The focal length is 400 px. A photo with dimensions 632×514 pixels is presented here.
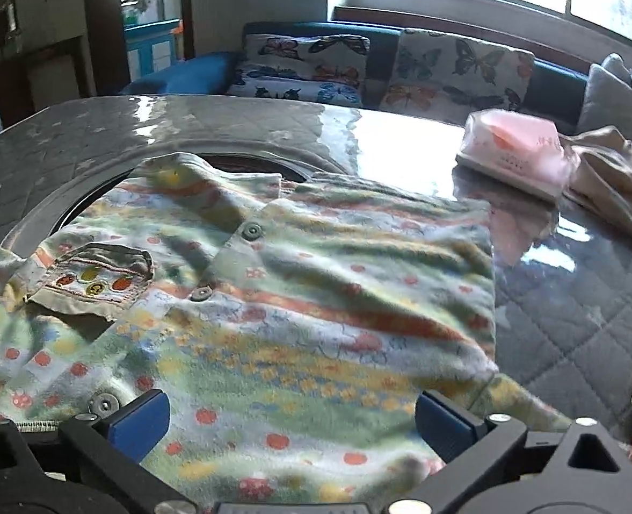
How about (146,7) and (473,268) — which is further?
(146,7)

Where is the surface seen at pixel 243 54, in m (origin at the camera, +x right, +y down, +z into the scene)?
(-0.345, -1.026, 1.803)

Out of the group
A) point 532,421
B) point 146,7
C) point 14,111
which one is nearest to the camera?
point 532,421

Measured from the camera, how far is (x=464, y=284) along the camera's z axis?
0.783 ft

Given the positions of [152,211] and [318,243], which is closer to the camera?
[318,243]

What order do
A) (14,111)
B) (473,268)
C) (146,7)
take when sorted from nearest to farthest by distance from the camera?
(473,268) < (14,111) < (146,7)

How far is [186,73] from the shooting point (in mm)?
1489

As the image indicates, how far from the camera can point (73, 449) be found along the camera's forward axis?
0.064 metres

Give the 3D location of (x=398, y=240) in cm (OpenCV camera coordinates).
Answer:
(5.9, -1.3, 28.2)

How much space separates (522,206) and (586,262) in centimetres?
8.9

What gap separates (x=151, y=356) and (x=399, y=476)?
0.128m

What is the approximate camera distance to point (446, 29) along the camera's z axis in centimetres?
185.5

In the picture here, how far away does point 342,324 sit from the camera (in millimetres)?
214

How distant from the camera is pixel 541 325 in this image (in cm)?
22.4

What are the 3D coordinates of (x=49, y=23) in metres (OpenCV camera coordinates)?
(-1.897, -1.791, 2.077)

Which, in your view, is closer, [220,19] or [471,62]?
[471,62]

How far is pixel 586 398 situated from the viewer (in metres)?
0.179

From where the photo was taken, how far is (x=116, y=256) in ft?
0.852

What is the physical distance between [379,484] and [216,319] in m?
0.123

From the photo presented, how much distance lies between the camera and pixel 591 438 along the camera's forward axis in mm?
67

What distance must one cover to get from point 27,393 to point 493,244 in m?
0.323

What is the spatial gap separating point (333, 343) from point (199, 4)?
2.333 m

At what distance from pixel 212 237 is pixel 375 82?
1.697 meters
